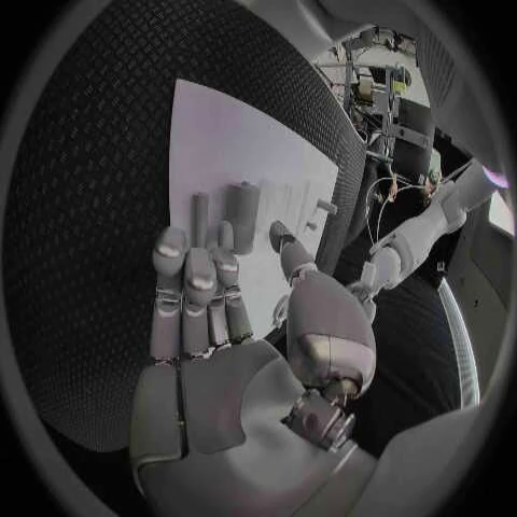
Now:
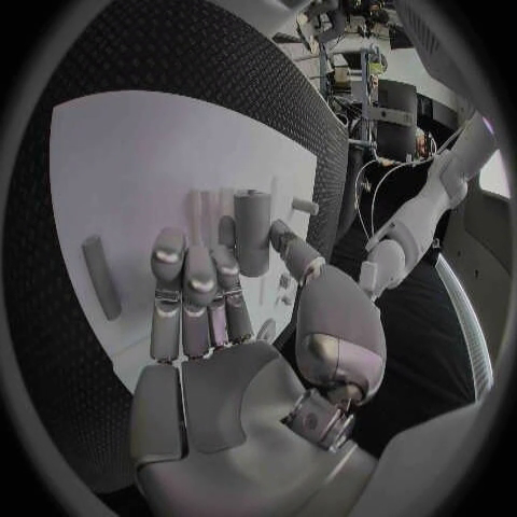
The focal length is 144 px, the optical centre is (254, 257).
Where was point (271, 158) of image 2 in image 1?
[306, 166]
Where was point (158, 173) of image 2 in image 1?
[242, 162]
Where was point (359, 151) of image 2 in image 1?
[375, 163]
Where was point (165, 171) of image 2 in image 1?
[246, 162]
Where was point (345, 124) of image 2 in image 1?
[363, 138]
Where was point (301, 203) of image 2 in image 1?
[323, 202]
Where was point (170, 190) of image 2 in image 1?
[247, 175]
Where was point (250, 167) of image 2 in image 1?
[293, 170]
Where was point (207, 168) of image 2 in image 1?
[269, 166]
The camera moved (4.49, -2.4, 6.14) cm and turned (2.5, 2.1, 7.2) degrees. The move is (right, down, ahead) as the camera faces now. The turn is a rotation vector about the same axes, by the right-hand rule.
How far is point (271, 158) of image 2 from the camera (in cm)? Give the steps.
Same point in image 1: (306, 166)
Lens distortion: too large to triangulate
Estimated depth ~ 17.5 cm
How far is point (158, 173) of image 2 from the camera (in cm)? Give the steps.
Same point in image 1: (242, 162)
Lens distortion: too large to triangulate
Estimated depth ~ 9.0 cm
